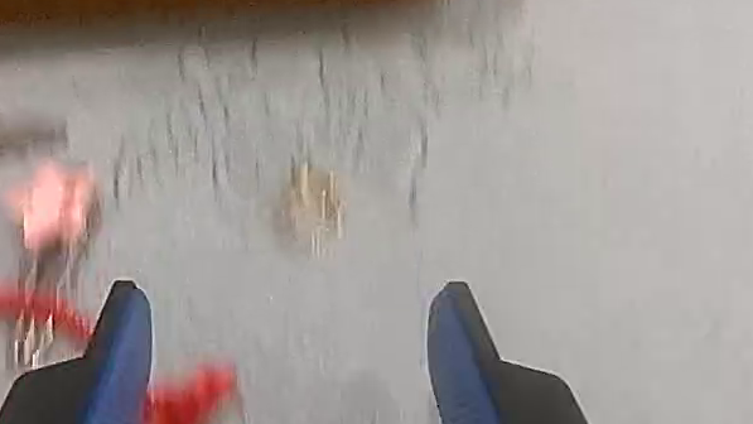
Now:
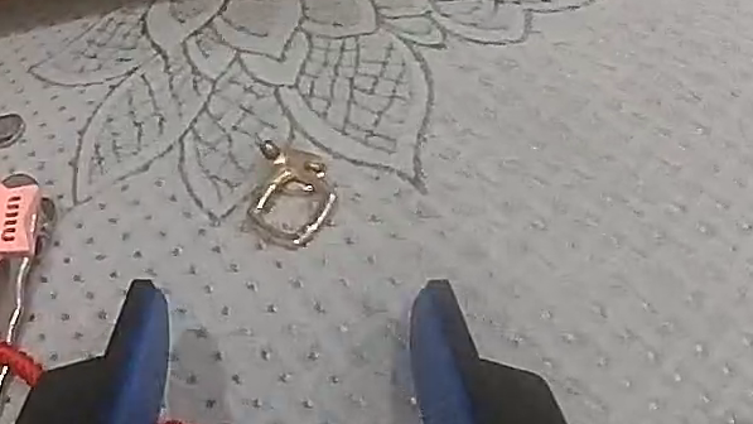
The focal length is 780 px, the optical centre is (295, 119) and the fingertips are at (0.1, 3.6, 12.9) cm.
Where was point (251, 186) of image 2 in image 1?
[275, 198]
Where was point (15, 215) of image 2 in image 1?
[70, 198]
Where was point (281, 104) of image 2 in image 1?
[302, 138]
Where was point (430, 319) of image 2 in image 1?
[451, 322]
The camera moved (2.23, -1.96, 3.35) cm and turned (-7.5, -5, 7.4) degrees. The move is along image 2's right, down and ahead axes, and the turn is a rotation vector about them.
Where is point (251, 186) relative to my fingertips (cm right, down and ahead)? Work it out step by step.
In image 1: (275, 198)
Lens distortion: small
Corrected for the turn = (275, 198) rotated by (7.5, 5, -7.4) degrees = (347, 93)
Shift in x = 347 − 251 = 96 px
Pixels from centre = 347 − 295 = 52 px
Depth = (focal length × move right − pixels from centre × move ahead) ÷ shift = (780 × 2.23 − 52 × 3.35) ÷ 96 = (1739.4 − 174.2) ÷ 96 = 1565.2 ÷ 96 = 16.3 cm
Right of the camera = (x − centre x) × depth ÷ focal length = (251 − 295) × 16.3 ÷ 780 = -0.9 cm
Down from the camera = (y − centre y) × depth ÷ focal length = (186 − 119) × 16.3 ÷ 780 = 1.4 cm
Offset = (right, down, depth) − fingertips = (-0.9, 1.4, 16.3) − (0.1, 3.6, 12.9) = (-1.0, -2.2, 3.4) cm
Between the fingers? no
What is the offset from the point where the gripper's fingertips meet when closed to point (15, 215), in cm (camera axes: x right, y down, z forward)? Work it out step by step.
In image 1: (70, 198)
Lens distortion: large, but it has little effect on this depth
Corrected for the turn = (70, 198) rotated by (7.5, 5, -7.4) degrees = (148, 118)
Shift in x = 148 − 15 = 133 px
Pixels from centre = 148 − 295 = -147 px
Depth = (focal length × move right − pixels from centre × move ahead) ÷ shift = (780 × 2.23 − (-147) × 3.35) ÷ 133 = (1739.4 − (-492.45)) ÷ 133 = 2231.85 ÷ 133 = 16.8 cm
Right of the camera ≈ -6.3 cm
Down from the camera ≈ 2.2 cm
Offset = (right, down, depth) − fingertips = (-6.3, 2.2, 16.8) − (0.1, 3.6, 12.9) = (-6.4, -1.4, 3.9) cm
Between the fingers? no
